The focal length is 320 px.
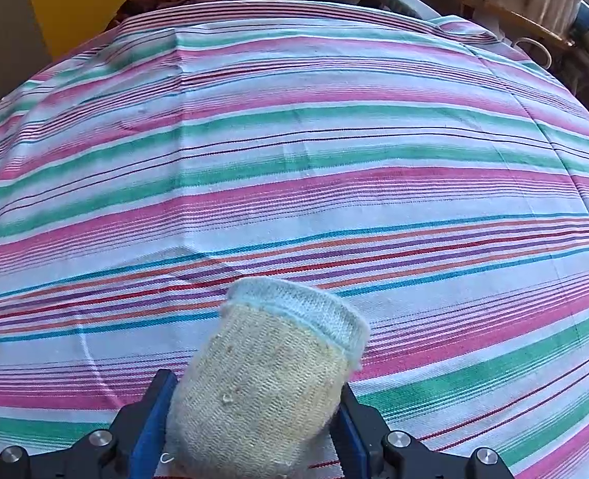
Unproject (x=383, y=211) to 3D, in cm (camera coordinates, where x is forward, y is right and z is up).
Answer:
(16.6, 4.8, 1.6)

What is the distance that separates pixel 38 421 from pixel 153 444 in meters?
0.093

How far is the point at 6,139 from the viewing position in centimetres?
20.7

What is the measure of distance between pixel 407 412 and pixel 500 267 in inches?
3.86

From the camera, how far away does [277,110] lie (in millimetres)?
206

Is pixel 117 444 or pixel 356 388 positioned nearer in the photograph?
pixel 117 444

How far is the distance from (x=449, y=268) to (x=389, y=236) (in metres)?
0.036

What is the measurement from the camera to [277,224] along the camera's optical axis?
6.29 inches

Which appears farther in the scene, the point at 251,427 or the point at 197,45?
the point at 197,45

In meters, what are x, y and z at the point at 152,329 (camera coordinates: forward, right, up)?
(0.130, -0.064, -0.040)

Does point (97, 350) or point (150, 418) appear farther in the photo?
point (97, 350)

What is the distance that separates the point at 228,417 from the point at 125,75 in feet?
0.962

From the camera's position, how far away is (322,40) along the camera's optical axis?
0.266m

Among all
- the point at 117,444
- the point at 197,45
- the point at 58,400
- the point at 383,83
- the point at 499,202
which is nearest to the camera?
the point at 117,444

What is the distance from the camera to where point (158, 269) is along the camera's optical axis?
0.145 metres

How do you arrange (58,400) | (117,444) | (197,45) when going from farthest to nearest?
(197,45) → (58,400) → (117,444)

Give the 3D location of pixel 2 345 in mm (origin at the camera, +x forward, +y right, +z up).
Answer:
(117, -166, -53)

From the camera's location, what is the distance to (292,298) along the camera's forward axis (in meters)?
0.101

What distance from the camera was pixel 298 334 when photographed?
9.2cm

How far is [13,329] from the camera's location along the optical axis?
12.2 centimetres

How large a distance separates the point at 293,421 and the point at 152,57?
0.310 meters

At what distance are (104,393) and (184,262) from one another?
0.074 metres

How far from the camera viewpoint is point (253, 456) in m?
0.075
